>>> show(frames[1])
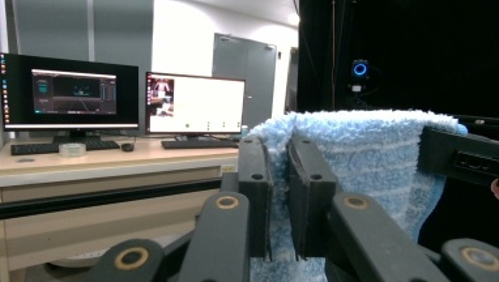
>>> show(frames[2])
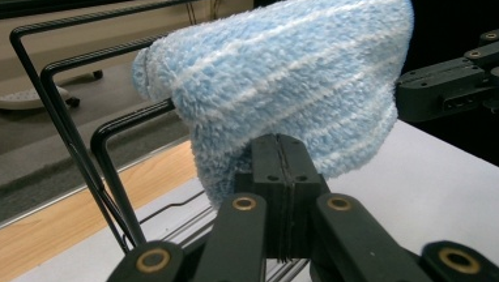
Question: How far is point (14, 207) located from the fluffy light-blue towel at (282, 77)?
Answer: 134 cm.

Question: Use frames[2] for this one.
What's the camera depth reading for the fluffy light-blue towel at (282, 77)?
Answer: 12 cm.

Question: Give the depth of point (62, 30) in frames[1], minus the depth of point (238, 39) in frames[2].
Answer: 141 cm.

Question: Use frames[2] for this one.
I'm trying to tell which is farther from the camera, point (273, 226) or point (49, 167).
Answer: Point (49, 167).

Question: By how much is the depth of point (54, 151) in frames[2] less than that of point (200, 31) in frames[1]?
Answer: 318 cm.

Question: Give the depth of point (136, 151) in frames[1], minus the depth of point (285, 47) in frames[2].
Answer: 128 cm.

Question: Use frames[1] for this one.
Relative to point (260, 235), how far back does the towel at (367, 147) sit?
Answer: 6 cm.

